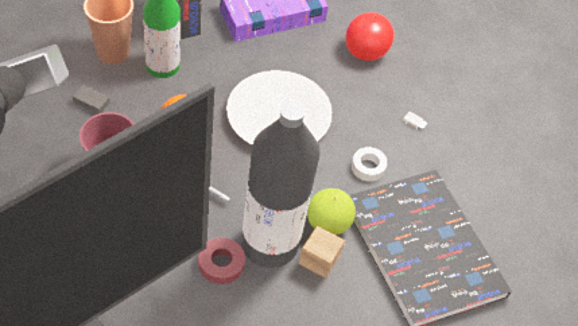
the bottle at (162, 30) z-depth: 4 ft
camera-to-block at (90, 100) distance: 5 ft
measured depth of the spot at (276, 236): 4 ft
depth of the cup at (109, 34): 5 ft
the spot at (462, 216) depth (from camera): 4 ft
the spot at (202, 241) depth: 4 ft
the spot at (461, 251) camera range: 4 ft
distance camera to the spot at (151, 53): 5 ft
